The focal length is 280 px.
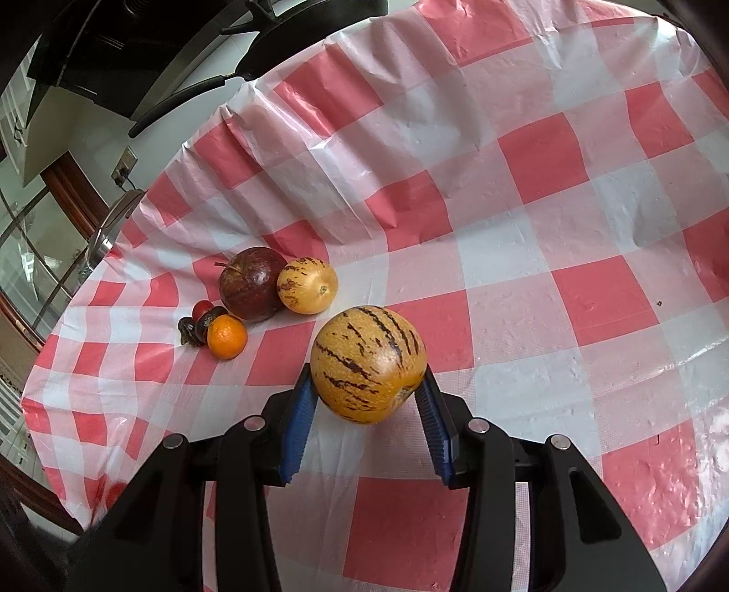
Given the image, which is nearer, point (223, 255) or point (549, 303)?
point (549, 303)

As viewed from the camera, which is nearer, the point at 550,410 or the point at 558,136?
the point at 550,410

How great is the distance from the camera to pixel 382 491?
0.11 m

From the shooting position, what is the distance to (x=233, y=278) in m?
0.22

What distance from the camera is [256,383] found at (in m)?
0.20

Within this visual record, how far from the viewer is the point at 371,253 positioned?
236 millimetres

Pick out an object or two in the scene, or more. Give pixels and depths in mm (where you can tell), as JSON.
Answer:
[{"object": "small yellow striped melon", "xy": [308, 286], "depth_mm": 195}, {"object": "small red tomato", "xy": [202, 308]}, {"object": "small orange mandarin", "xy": [227, 336], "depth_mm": 219}, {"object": "dark red apple", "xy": [252, 289], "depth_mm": 213}]

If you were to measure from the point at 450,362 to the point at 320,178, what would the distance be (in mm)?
152

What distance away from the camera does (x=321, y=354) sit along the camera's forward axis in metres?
0.10

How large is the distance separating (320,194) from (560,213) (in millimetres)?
176

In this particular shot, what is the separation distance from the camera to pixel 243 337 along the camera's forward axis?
0.759 ft

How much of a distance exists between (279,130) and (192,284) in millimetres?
234

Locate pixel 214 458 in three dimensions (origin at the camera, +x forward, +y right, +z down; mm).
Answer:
(63, -43, 45)

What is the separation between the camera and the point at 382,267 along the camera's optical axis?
22.1 centimetres

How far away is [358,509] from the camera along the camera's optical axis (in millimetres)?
108

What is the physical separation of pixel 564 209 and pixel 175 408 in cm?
38.6

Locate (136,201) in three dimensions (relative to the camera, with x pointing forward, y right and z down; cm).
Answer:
(71.7, -83.3, -36.6)

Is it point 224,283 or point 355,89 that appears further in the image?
point 224,283
